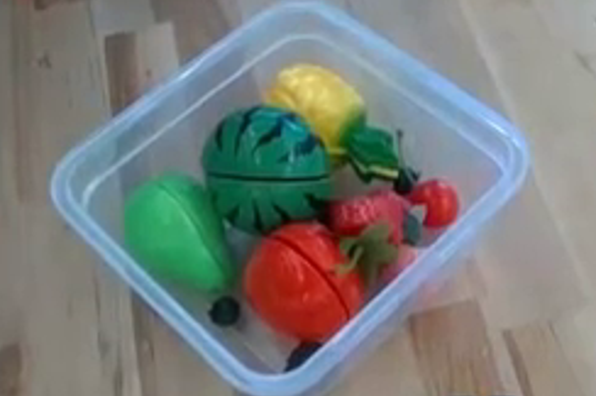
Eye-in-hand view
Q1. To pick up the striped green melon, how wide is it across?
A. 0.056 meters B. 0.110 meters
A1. A

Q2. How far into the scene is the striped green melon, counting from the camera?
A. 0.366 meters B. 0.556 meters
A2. A

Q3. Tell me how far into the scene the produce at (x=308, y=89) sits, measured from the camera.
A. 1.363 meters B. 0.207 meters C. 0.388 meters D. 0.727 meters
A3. C

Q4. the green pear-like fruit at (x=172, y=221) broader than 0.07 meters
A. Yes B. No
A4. B

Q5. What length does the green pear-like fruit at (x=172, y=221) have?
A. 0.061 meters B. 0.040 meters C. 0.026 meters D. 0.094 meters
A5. A

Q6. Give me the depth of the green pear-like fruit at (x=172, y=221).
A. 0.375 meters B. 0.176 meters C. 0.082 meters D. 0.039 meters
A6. A

